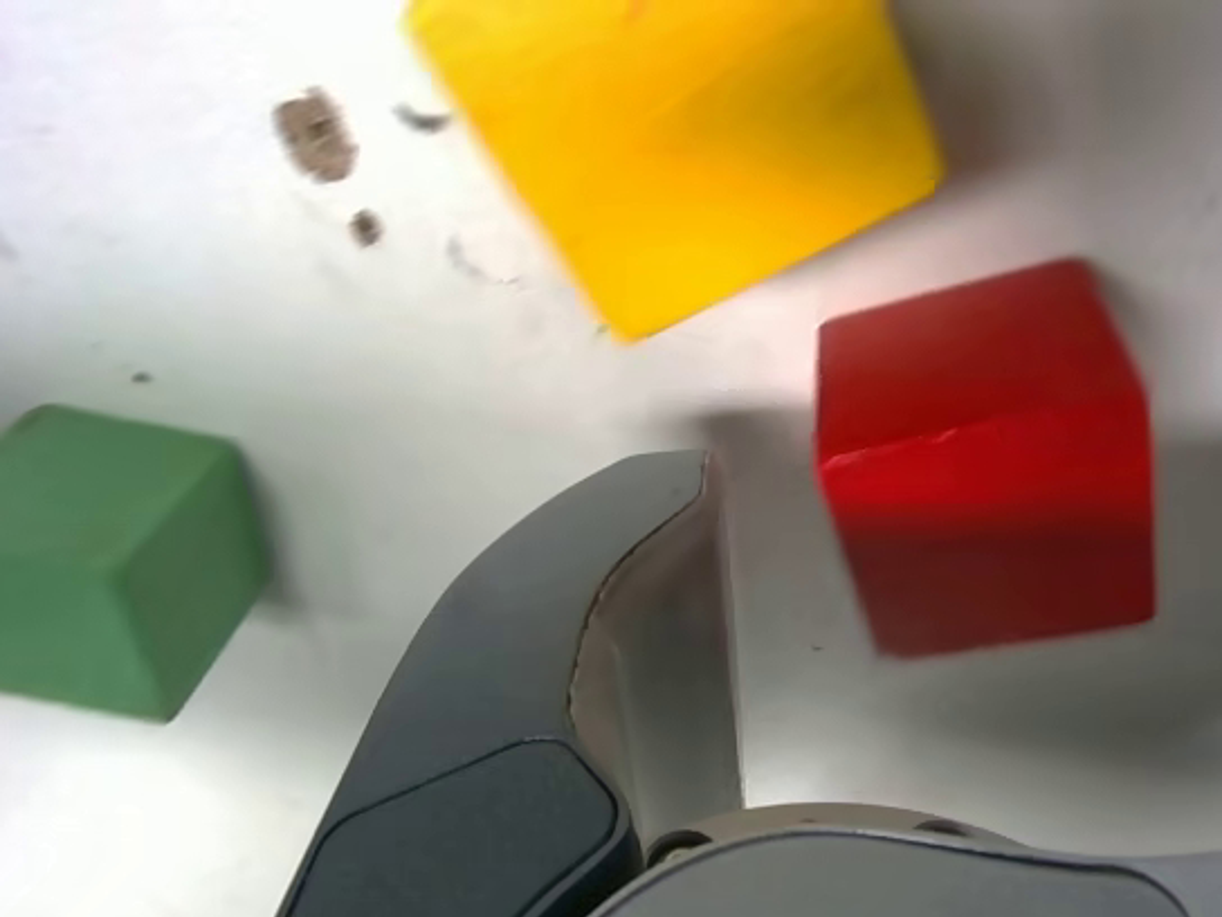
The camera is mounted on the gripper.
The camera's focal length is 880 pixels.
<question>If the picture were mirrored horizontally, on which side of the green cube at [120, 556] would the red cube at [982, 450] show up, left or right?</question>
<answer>left</answer>
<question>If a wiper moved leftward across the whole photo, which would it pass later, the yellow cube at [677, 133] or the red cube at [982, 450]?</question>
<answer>the yellow cube</answer>
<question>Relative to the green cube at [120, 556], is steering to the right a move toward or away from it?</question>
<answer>away from</answer>
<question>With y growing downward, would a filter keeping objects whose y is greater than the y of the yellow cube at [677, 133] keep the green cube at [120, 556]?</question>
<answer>yes</answer>
